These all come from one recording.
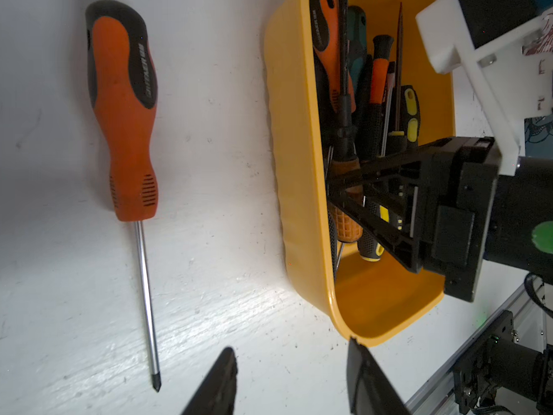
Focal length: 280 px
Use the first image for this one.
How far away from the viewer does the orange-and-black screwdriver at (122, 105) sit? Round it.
14 centimetres
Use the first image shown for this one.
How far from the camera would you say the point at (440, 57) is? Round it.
13 centimetres
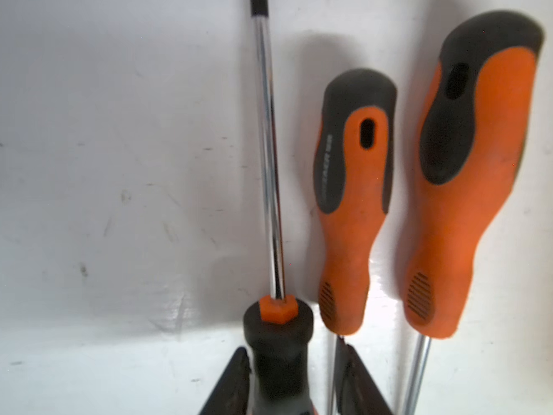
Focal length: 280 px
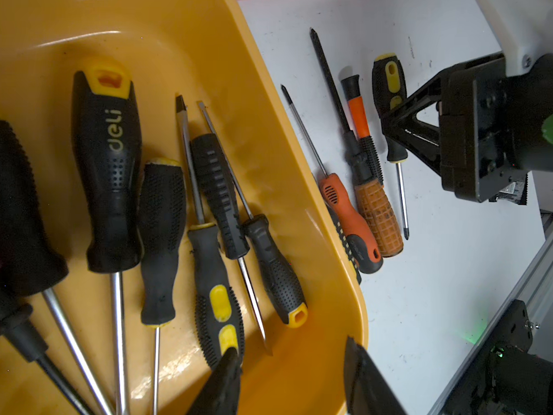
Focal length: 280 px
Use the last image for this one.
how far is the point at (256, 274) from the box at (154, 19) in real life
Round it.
15 centimetres
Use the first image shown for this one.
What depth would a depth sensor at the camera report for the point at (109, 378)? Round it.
16 centimetres
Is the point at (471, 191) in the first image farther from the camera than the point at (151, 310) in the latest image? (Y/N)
N
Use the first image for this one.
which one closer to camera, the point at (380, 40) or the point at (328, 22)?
the point at (328, 22)
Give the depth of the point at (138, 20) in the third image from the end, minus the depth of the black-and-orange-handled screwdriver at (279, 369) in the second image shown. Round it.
5 centimetres
